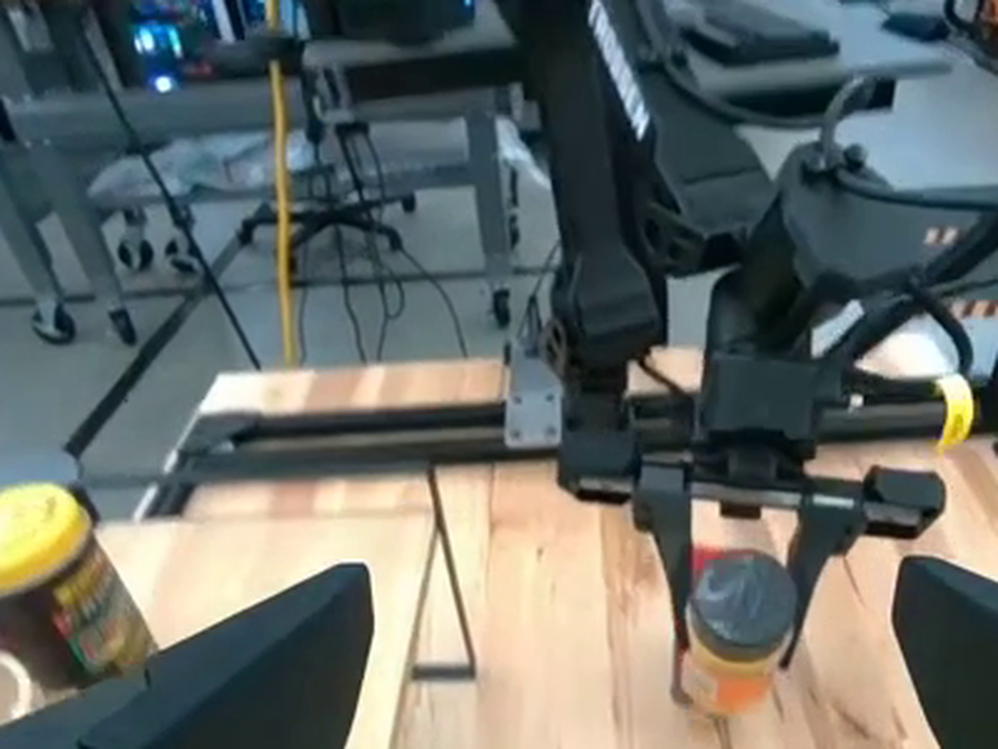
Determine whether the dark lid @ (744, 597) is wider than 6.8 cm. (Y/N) N
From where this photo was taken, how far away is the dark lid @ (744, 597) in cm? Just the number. 34.3
